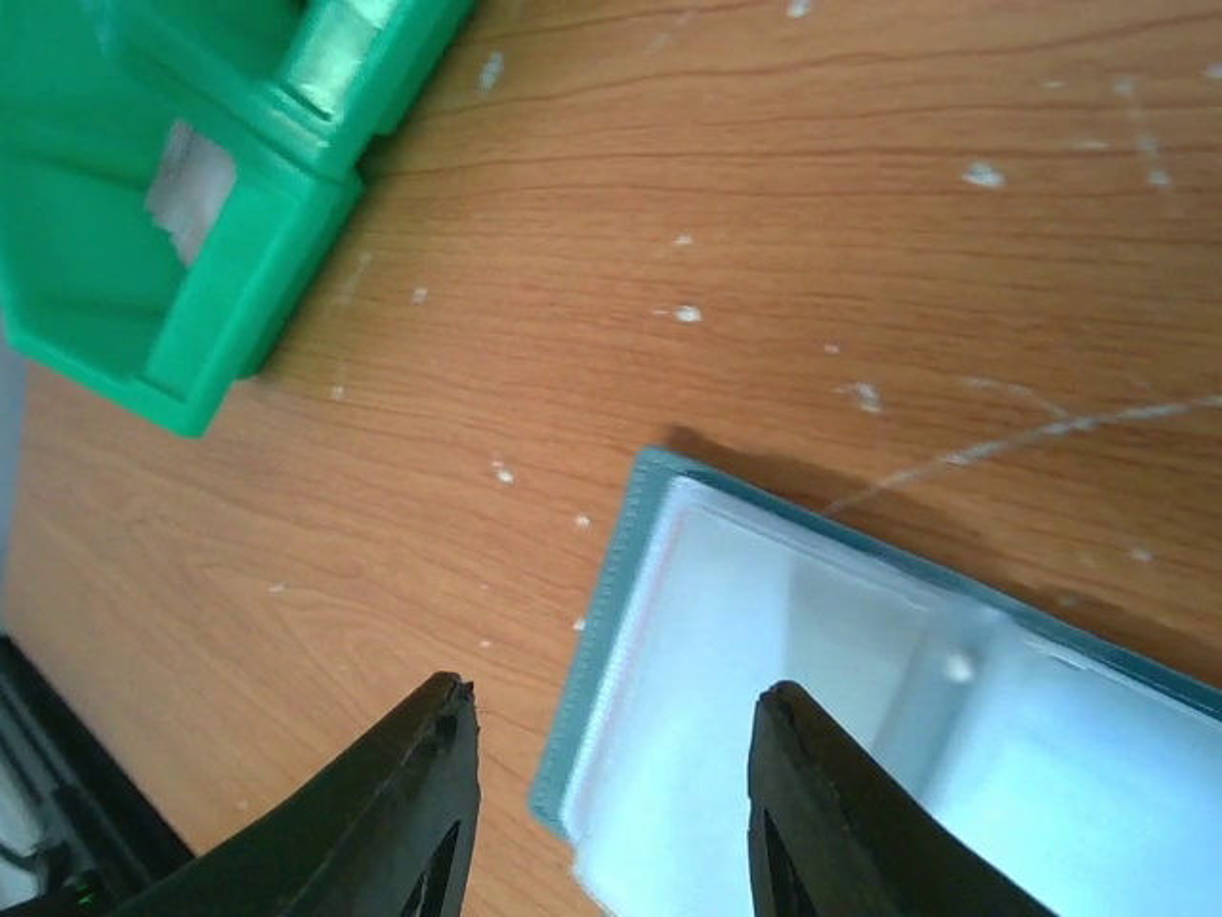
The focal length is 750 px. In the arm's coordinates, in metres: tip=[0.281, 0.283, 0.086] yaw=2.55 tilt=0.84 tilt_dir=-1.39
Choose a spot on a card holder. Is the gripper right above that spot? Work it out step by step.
Card holder: at (821, 669)
Where the gripper would land: (812, 643)
Error right in the image ≈ 0.002 m
Error up in the image ≈ -0.005 m
Image right, in the arm's axes = (cos(yaw), sin(yaw)) = (cos(2.55), sin(2.55)) = (-0.830, 0.558)
Image up, in the arm's axes = (-sin(yaw), cos(yaw)) = (-0.558, -0.830)
Move = error right × image right + error up × image up = 0.002 × (-0.830, 0.558) + (-0.005) × (-0.558, -0.830) = (0.001, 0.005) m
Target = tip + move = (0.281, 0.283) + (0.001, 0.005) = (0.282, 0.288) m
Length of the move = √(0.001² + 0.005²) = 0.005 m
Lined up (within 0.02 m)? 0.005 < 0.02, so yes
